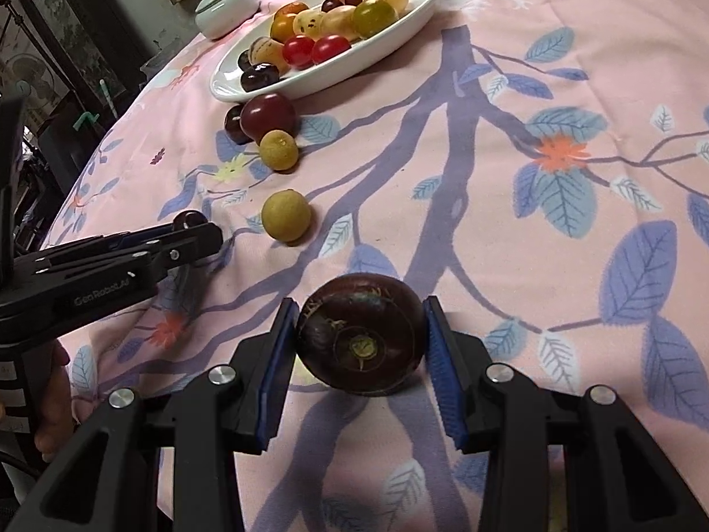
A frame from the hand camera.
Q: Measure the width of the dark round fruit @ x=362, y=328 from the image.
A: 0.040 m
Q: Give me the range from the camera to the dark round fruit @ x=362, y=328.
A: 0.100 m
